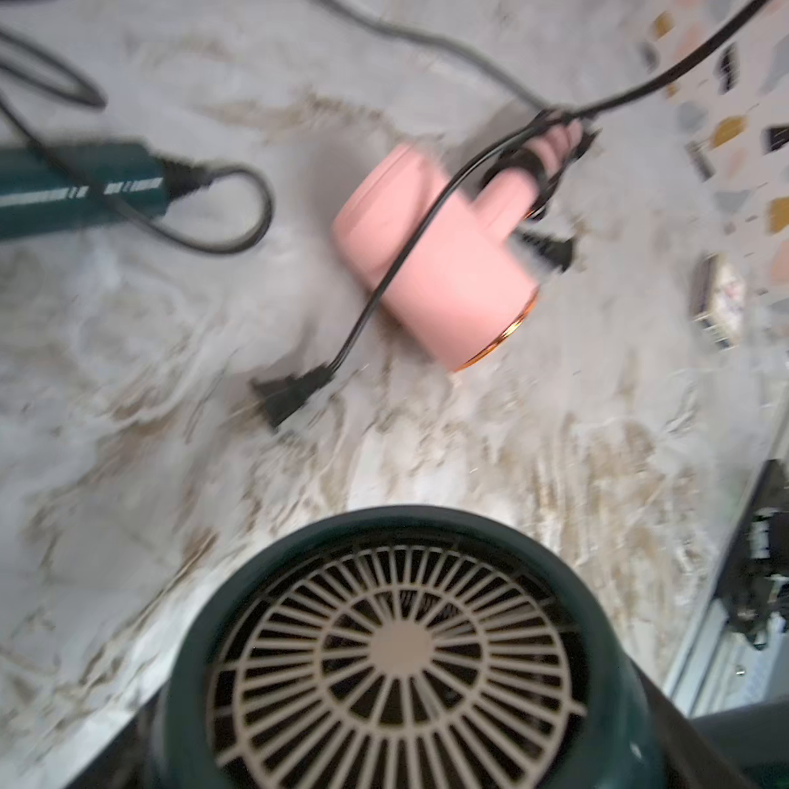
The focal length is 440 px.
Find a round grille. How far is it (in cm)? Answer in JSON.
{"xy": [398, 672], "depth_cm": 7.1}
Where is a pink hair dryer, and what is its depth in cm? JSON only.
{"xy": [459, 294], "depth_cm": 24.9}
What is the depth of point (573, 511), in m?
0.355
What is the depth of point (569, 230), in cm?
40.8
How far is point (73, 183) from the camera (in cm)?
19.1
